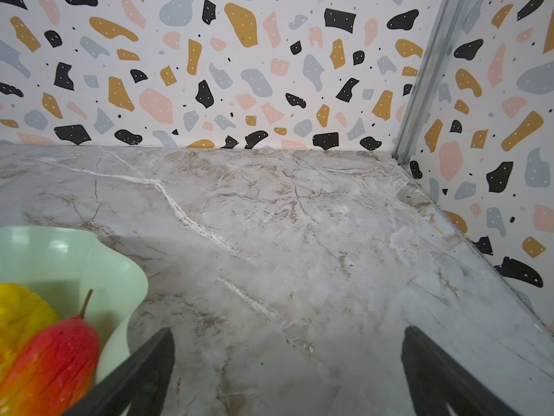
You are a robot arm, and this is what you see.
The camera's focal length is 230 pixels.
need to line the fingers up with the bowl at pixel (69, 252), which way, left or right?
Left
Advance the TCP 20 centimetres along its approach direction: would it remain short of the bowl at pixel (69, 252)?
No
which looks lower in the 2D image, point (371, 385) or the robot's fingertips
Point (371, 385)
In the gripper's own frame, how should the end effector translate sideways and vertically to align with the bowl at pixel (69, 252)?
Left by 16.2 centimetres / down by 2.1 centimetres
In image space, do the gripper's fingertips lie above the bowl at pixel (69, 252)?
No
